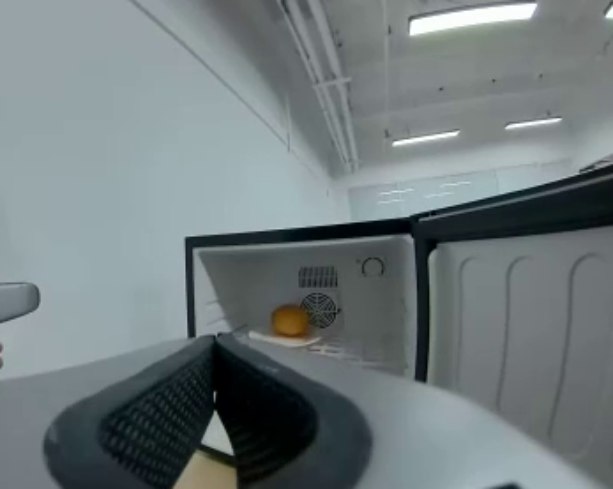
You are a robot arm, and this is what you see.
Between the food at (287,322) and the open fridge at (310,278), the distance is 12 centimeters.
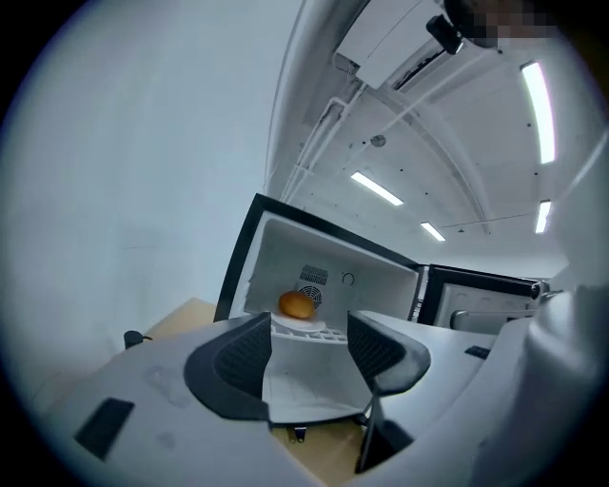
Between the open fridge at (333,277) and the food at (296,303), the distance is 16 centimeters.
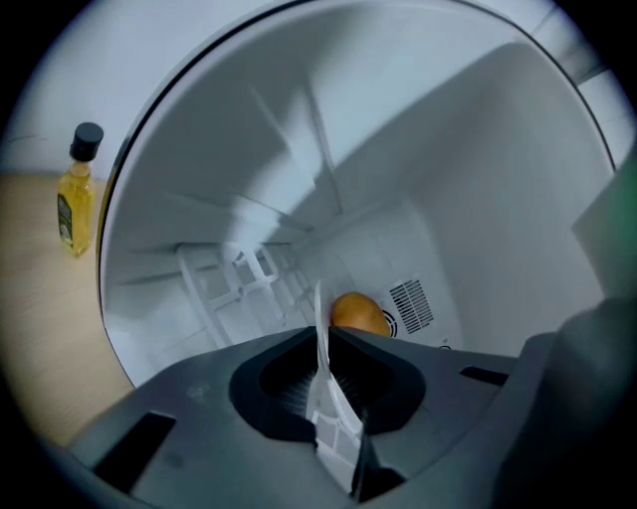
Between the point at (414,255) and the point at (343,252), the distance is 10 centimeters.
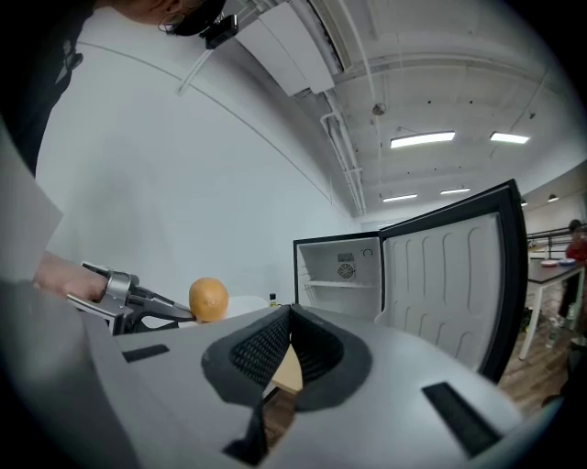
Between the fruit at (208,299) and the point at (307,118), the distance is 255 centimeters.
